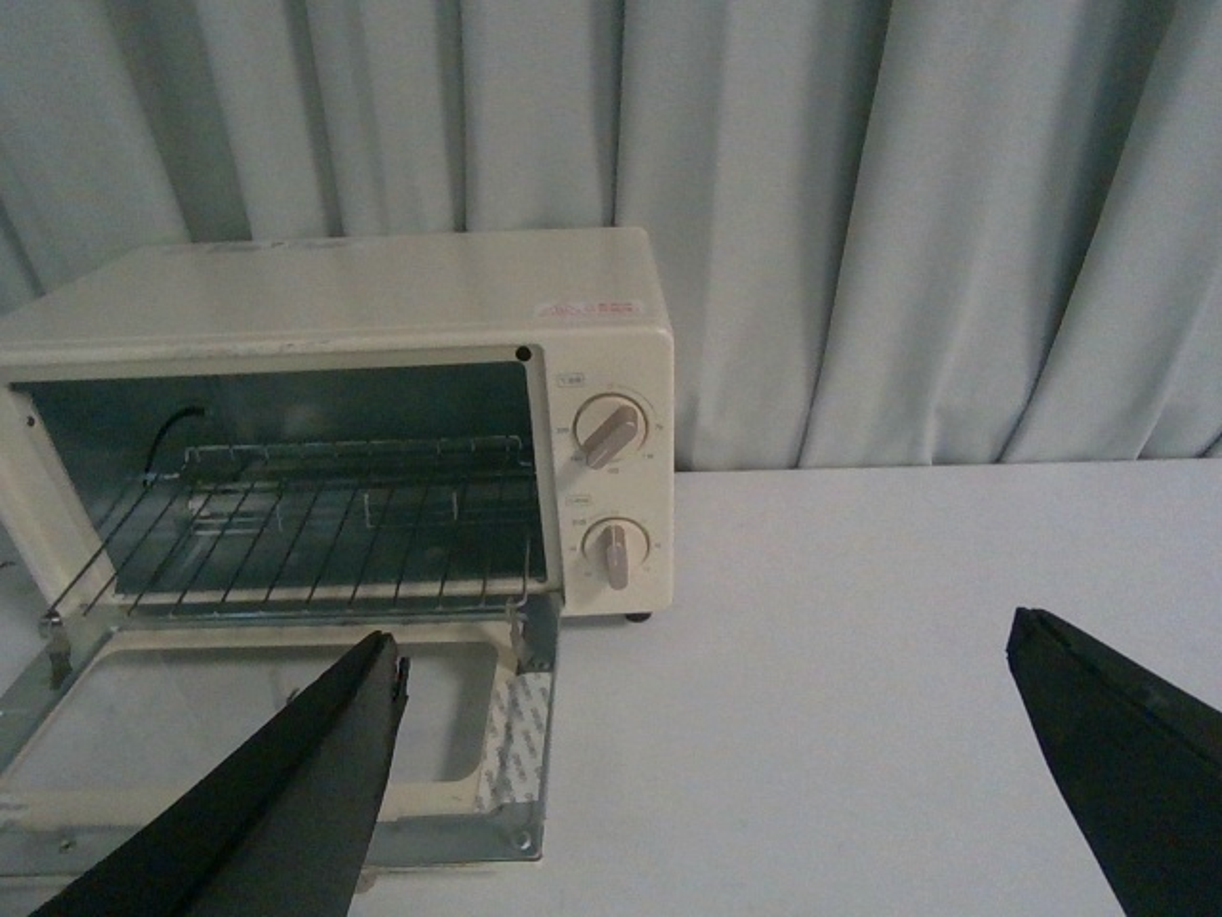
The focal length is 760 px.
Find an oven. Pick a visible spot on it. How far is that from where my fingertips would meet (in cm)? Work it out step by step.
Where the fingertips would meet: pixel (671, 638), depth ≈ 10.0 cm
Oven: pixel (281, 449), depth ≈ 54.5 cm
Ahead = object depth - fingertip depth = 54.5 - 10.0 = 44.5 cm
Right of the fingertips ≈ -24.5 cm
Down from the fingertips ≈ -3.5 cm
Straight-line distance = sqrt(ahead^2 + right^2 + down^2) = sqrt(44.5^2 + (-24.5)^2 + (-3.5)^2) = 50.9 cm
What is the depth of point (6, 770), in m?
0.389
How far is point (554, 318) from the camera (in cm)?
36.6
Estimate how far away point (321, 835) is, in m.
0.079
